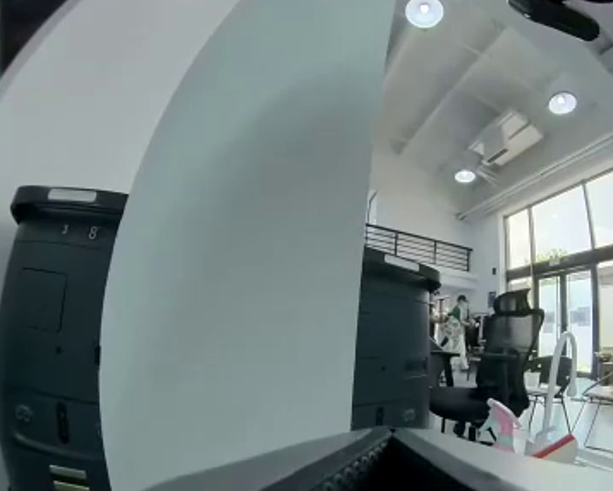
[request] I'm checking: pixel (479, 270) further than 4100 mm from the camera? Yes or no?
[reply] Yes.
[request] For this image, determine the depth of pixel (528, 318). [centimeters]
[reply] 105.7 cm.
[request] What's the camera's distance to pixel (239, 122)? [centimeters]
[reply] 23.4 cm.
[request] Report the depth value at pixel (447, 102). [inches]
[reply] 176.3 in.
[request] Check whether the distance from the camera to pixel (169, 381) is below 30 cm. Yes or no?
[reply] Yes.
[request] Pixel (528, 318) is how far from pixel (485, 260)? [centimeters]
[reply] 579.7 cm.
